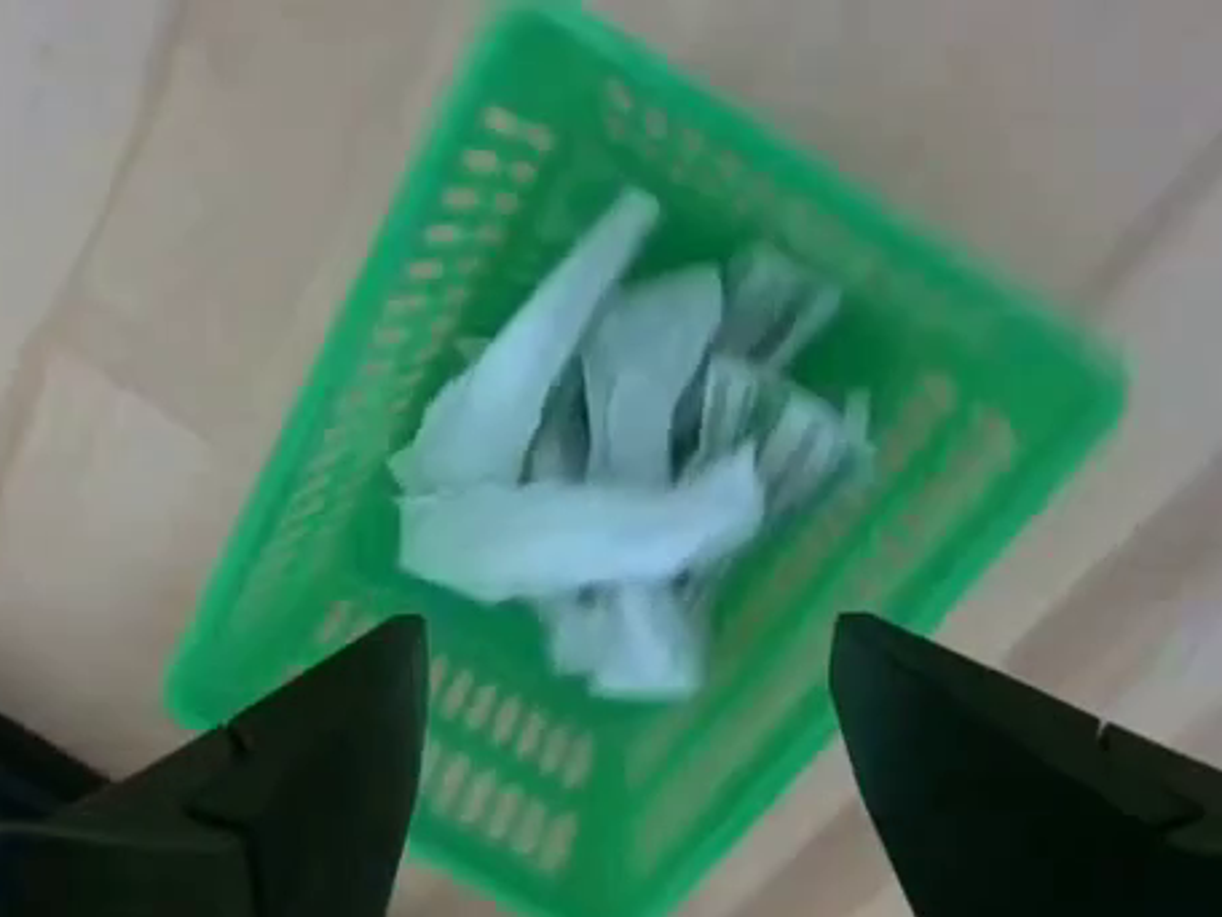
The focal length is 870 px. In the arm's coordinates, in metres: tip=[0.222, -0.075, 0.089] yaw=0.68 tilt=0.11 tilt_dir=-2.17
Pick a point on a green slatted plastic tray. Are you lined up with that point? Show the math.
Green slatted plastic tray: pixel (588, 795)
Spot straight below the gripper: (636, 453)
Offset right in the picture ≈ -0.008 m
Offset up in the picture ≈ -0.088 m
Picture right, in the arm's axes = (cos(yaw), sin(yaw)) = (cos(0.68), sin(0.68)) = (0.778, 0.629)
Picture up, in the arm's axes = (-sin(yaw), cos(yaw)) = (-0.629, 0.778)
Move = offset right × picture right + offset up × picture up = -0.008 × (0.778, 0.629) + (-0.088) × (-0.629, 0.778) = (0.049, -0.073) m
New position = tip + move = (0.222, -0.075) + (0.049, -0.073) = (0.271, -0.148) m
Length of the move = √(0.049² + (-0.073)²) = 0.088 m
Lined up (within 0.02 m)? 0.088 ≥ 0.02, so no
